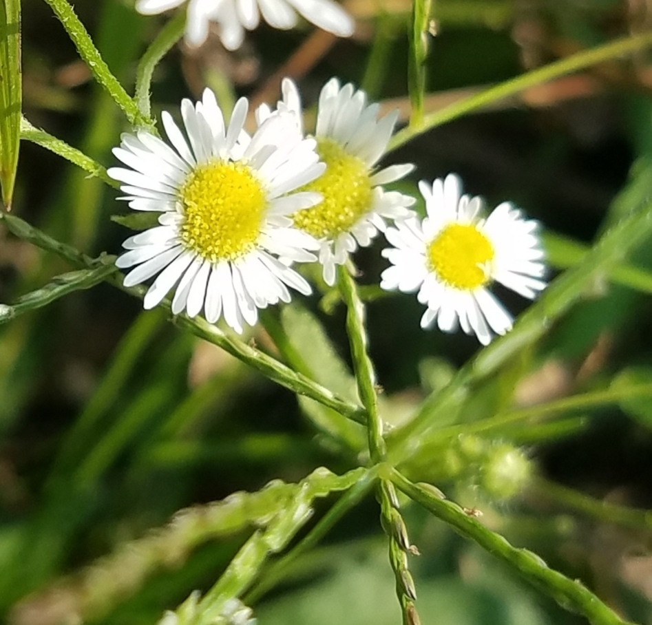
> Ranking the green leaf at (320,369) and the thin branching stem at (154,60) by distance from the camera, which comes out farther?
the green leaf
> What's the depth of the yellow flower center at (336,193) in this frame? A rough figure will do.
around 9 cm
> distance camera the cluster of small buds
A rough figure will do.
around 10 cm
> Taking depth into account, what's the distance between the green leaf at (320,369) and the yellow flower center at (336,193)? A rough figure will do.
around 2 cm
